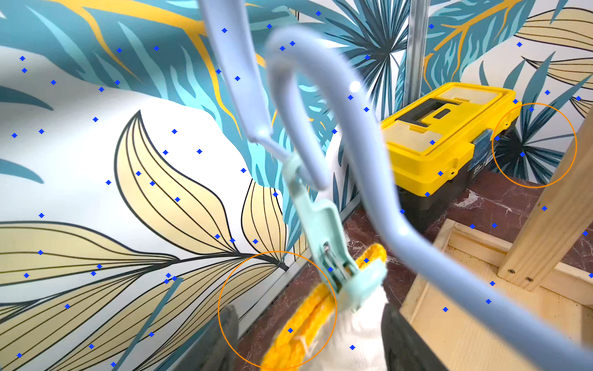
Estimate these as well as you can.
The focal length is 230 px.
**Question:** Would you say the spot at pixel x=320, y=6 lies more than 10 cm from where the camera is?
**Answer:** yes

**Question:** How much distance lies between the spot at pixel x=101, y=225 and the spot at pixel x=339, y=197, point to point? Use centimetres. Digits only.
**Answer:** 43.4

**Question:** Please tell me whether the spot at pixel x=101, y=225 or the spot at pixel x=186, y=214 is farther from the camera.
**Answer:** spot at pixel x=186, y=214

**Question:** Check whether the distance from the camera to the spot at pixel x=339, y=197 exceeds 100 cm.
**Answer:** no

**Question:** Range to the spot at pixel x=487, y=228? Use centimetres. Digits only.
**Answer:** 43.9

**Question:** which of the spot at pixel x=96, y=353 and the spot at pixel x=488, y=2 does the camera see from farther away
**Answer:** spot at pixel x=488, y=2

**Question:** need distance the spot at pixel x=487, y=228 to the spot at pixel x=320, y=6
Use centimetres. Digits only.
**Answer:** 48.9

